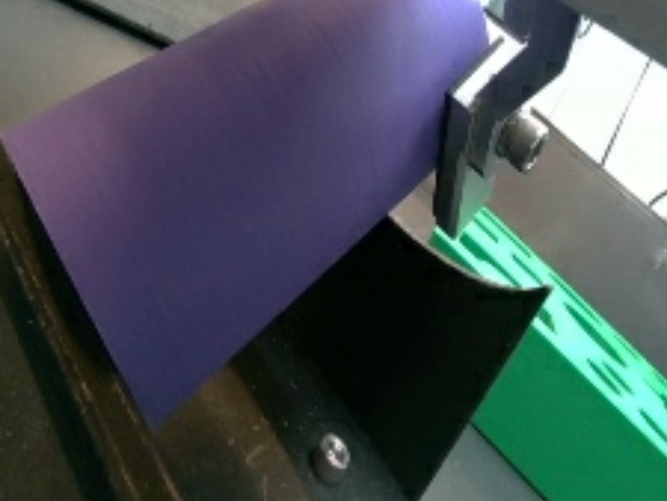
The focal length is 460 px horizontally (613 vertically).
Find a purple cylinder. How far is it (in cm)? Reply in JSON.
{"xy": [191, 194], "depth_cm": 8.6}
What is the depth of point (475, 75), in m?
0.112
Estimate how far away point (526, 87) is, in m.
0.104
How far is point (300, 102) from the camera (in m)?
0.098
